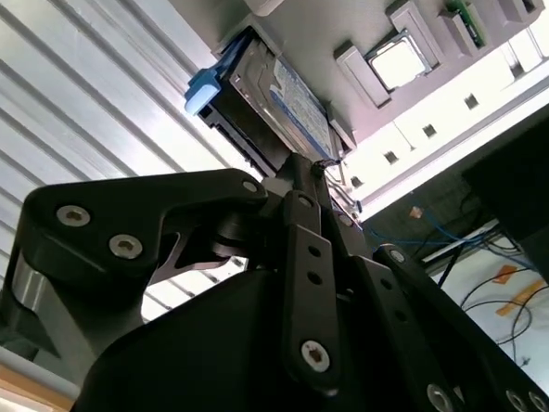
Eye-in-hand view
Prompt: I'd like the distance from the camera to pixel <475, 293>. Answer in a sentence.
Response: The z-distance from the camera to pixel <475, 293> is 135.4 cm.

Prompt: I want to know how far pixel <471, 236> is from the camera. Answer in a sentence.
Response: The distance from the camera to pixel <471, 236> is 109.0 cm.

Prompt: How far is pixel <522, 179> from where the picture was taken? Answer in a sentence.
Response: The distance between the lens and pixel <522, 179> is 106.9 cm.

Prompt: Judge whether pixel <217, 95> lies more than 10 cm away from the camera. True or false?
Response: True.

